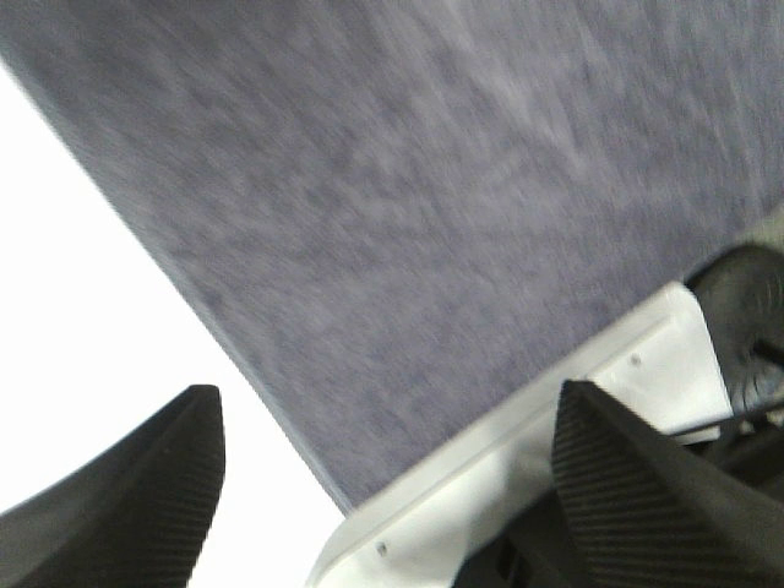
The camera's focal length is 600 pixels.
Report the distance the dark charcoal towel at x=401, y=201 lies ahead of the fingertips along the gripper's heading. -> about 15.0 centimetres
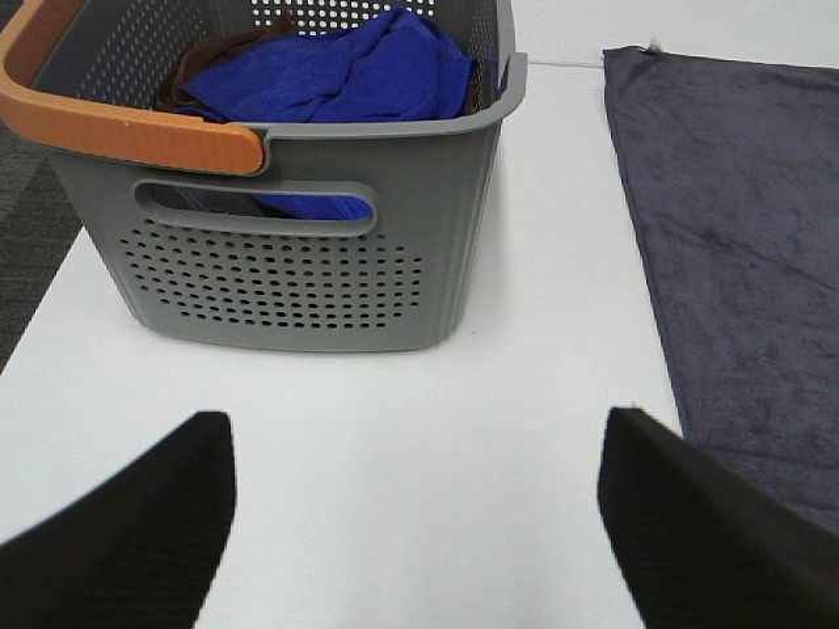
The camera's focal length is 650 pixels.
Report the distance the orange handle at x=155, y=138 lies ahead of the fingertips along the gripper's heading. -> about 19.5 centimetres
